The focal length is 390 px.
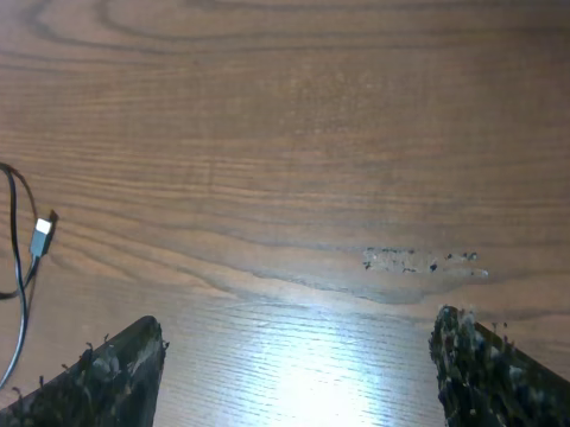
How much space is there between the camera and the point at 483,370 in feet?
0.236

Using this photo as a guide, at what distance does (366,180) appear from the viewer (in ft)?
0.898

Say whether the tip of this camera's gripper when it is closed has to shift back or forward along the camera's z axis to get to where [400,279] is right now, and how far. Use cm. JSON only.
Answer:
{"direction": "forward", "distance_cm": 17.3}

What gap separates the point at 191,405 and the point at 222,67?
0.941ft

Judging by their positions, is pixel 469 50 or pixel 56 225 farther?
pixel 56 225

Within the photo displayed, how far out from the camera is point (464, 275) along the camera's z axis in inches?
9.99

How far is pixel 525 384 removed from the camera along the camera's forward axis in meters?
0.064

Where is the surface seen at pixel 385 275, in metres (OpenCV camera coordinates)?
(0.071, 0.044, 0.272)

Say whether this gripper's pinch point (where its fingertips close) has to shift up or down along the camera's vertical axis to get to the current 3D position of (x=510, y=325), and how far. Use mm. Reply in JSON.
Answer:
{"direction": "down", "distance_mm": 38}

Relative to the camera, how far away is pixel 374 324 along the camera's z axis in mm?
276

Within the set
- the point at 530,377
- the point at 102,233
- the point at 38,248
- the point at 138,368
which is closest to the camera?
the point at 530,377

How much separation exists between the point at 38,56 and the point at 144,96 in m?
0.139

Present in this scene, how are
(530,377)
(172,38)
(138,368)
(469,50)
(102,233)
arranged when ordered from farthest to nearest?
(102,233), (172,38), (469,50), (138,368), (530,377)

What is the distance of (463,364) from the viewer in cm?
7.9

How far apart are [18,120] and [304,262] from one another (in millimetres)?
333

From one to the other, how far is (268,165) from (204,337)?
15.4cm

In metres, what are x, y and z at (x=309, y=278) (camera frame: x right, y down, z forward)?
(0.019, 0.049, 0.292)

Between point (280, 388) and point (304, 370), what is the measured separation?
0.086 feet

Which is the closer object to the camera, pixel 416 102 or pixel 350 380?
pixel 416 102

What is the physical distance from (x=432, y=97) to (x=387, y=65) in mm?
38

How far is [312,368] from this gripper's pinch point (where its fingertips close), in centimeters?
21.6

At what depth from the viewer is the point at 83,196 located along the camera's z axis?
1.201ft

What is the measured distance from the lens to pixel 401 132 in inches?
10.40

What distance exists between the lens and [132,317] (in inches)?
13.83

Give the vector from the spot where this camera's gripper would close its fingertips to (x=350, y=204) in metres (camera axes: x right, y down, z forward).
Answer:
(0.047, -0.041, 0.184)

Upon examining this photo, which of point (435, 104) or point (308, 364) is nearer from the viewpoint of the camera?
point (435, 104)

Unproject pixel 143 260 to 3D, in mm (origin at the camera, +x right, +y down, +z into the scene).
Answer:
(-126, 42, 344)
